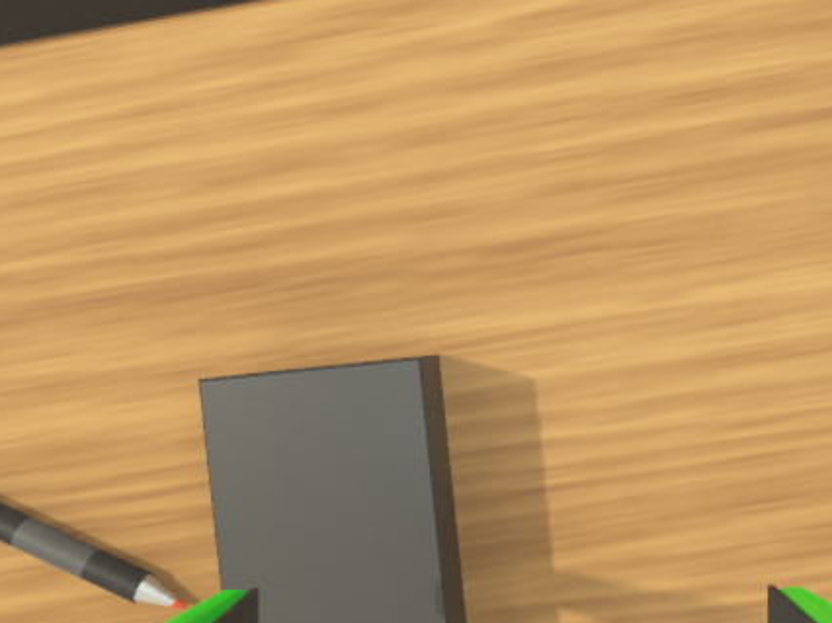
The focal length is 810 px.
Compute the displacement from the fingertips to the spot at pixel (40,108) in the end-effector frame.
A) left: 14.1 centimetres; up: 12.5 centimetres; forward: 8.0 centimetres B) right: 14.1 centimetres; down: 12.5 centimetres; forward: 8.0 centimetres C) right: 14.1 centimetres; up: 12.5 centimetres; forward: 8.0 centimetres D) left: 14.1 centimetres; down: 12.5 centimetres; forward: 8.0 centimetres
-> A
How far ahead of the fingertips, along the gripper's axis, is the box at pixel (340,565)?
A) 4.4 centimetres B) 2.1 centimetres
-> A
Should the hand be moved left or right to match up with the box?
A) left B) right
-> A
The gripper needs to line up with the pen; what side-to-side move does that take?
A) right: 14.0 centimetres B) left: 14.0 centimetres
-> B
